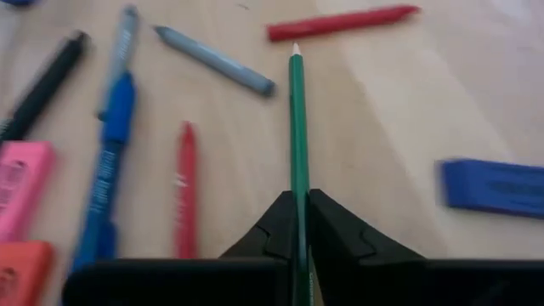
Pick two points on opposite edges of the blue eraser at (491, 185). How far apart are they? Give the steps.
Real span ≈ 1.9 cm
Edge pixels: (488, 212), (494, 161)
Apparent span = √((494 - 488)² + (212 - 161)²) = 51 px
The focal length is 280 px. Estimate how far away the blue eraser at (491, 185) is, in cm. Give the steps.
Distance = focal length · real span / apparent span = 280 · 1.9 / 51 = 10.4 cm
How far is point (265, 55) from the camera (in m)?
0.135
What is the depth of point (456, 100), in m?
0.118
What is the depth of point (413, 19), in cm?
14.1
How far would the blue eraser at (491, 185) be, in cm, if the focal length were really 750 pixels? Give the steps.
Distance = focal length · real span / apparent span = 750 · 1.9 / 51 = 27.9 cm
